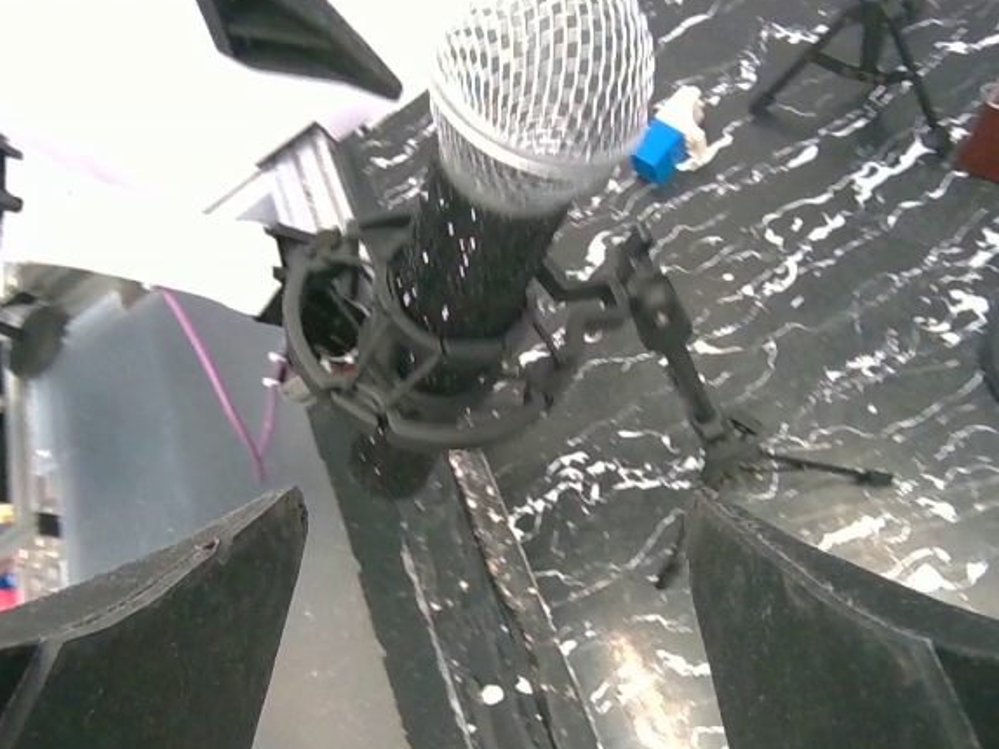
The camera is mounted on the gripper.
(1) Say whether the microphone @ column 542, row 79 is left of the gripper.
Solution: No
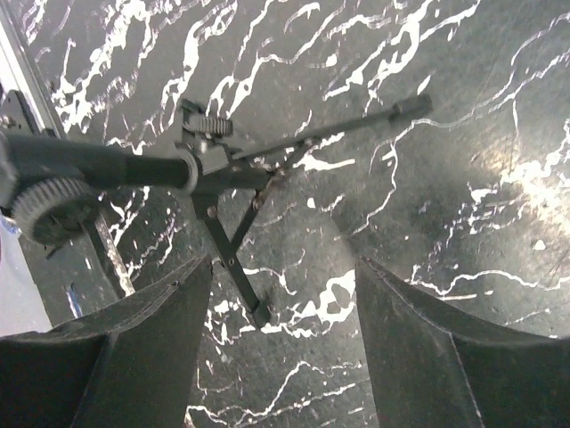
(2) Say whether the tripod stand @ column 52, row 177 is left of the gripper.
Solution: Yes
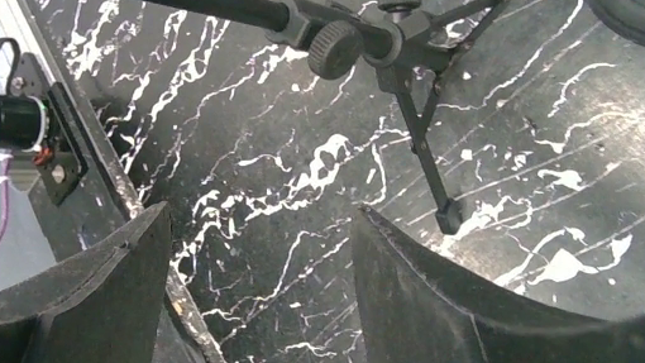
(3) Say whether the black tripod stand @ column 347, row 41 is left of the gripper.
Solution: No
